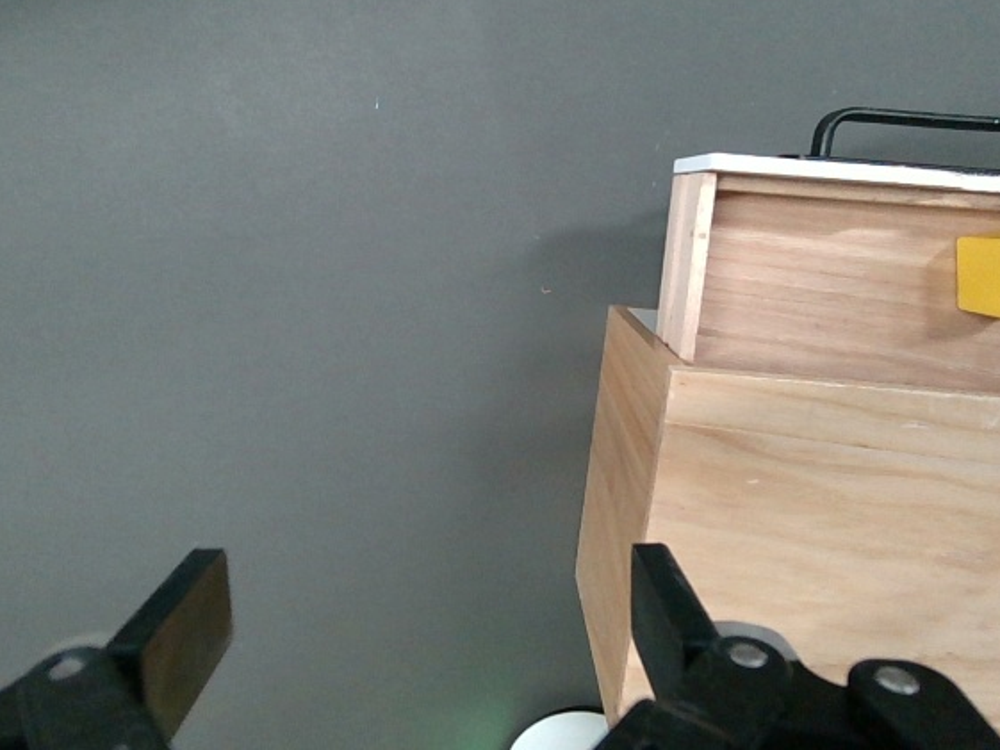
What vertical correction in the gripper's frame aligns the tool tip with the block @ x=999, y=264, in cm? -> 8.0 up
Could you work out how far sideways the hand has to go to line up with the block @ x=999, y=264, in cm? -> 33.2 right
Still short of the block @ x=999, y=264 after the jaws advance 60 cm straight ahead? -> no
